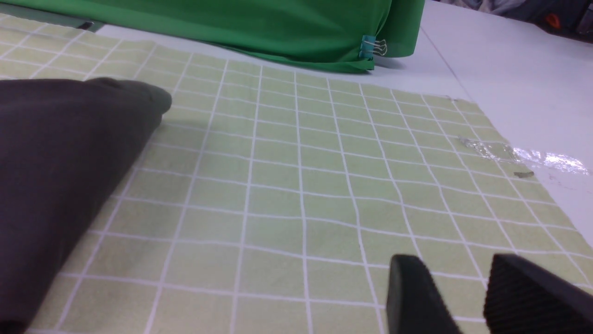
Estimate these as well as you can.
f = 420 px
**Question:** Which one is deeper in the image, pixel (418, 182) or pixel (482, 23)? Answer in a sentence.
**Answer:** The farther one is pixel (482, 23).

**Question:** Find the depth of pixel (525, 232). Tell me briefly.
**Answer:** Looks like 16.4 inches.

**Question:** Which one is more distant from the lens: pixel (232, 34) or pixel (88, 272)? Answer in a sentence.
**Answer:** Pixel (232, 34), it's more distant.

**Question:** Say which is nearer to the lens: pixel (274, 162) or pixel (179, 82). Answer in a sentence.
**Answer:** Pixel (274, 162) is closer to the camera.

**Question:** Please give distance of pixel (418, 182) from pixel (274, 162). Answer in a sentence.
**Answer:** That's roughly 6.1 inches.

